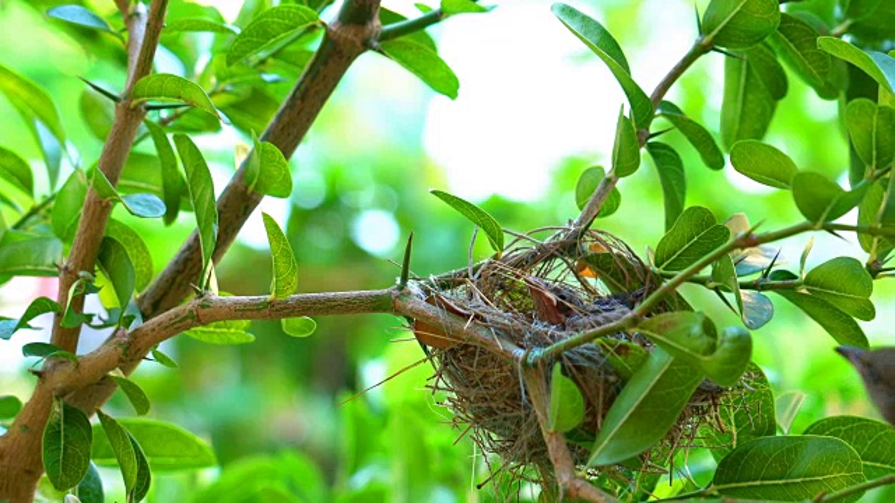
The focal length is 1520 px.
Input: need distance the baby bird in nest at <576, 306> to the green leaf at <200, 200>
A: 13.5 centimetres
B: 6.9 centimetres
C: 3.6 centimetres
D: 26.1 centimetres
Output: A
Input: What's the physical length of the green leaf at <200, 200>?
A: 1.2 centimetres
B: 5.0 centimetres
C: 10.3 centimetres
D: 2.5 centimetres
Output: B
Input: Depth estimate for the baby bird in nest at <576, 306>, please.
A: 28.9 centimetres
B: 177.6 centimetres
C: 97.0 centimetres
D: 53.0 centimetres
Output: D
